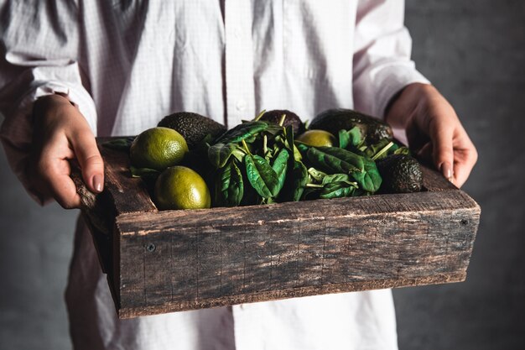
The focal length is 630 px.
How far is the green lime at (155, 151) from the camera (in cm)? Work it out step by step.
Edges: (130, 148), (188, 148)
Actual size ≈ 7.1 cm
Size in the image = 188 - 130 = 58 px
Depth = focal length * actual size / size in the image = 630 * 7.1 / 58 = 77.1 cm
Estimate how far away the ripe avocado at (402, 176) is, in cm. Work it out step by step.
Edges: (379, 173), (422, 173)
Actual size ≈ 5.4 cm
Size in the image = 422 - 379 = 43 px
Depth = focal length * actual size / size in the image = 630 * 5.4 / 43 = 79.1 cm
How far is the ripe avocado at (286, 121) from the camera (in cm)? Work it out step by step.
Edges: (264, 112), (304, 130)
Actual size ≈ 6.4 cm
Size in the image = sqrt((304 - 264)^2 + (130 - 112)^2) = 44 px
Depth = focal length * actual size / size in the image = 630 * 6.4 / 44 = 91.6 cm
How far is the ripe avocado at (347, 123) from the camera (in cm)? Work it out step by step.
Edges: (313, 119), (393, 138)
Actual size ≈ 12.0 cm
Size in the image = sqrt((393 - 313)^2 + (138 - 119)^2) = 82 px
Depth = focal length * actual size / size in the image = 630 * 12.0 / 82 = 92.2 cm
